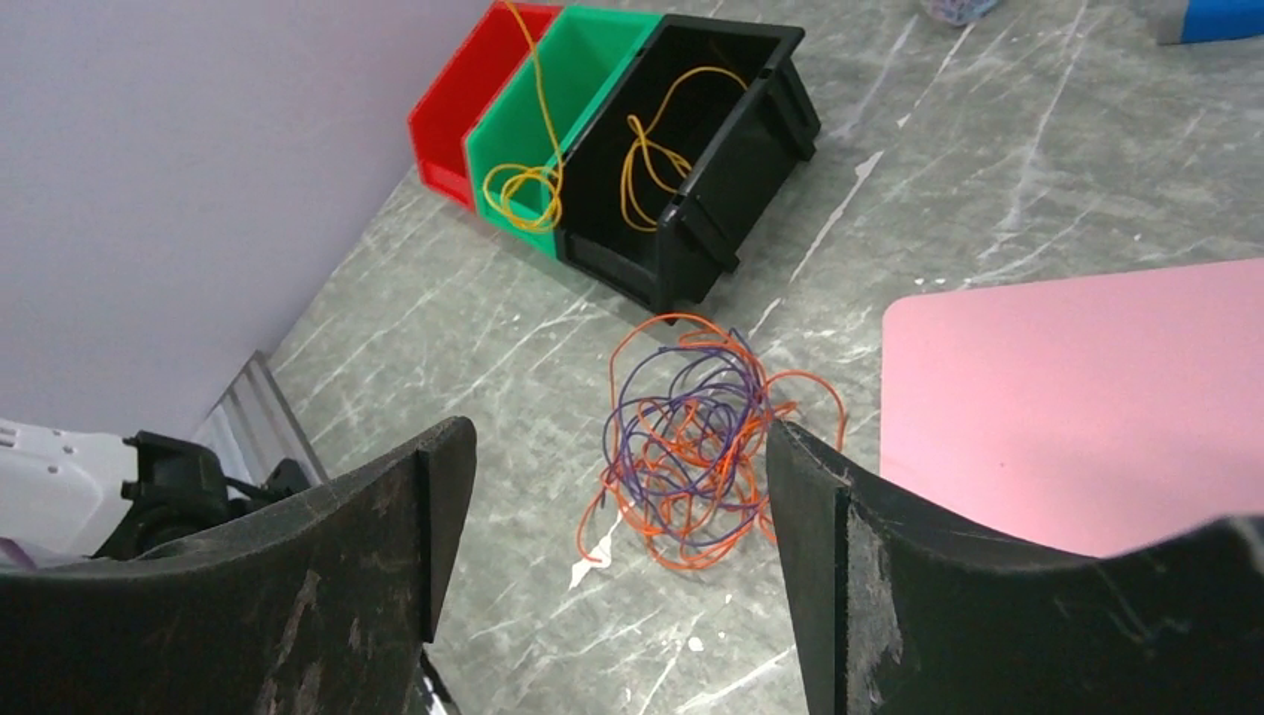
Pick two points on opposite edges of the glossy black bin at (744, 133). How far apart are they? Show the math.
Real size ≈ 13.0 cm
Opposite edges: (608, 95), (768, 202)
Size in the image = √((768 - 608)² + (202 - 95)²) = 192 px
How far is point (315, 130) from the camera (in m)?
0.665
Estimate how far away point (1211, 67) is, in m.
0.318
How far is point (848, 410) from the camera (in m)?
0.342
